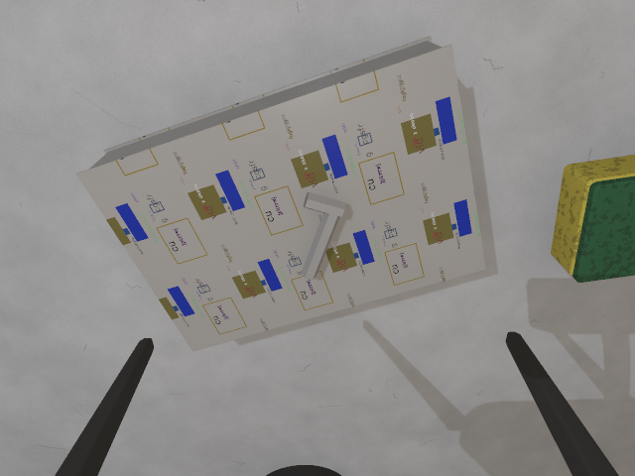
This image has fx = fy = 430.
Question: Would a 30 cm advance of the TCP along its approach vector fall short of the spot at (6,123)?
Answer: No

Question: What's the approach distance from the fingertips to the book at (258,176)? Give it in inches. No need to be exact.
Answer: 4 in

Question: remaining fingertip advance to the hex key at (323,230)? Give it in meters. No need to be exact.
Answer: 0.09 m

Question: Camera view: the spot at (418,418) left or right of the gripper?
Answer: Right

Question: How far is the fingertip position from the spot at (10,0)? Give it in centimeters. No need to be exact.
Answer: 21 cm

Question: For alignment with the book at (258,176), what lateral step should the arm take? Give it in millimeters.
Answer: 32 mm to the left

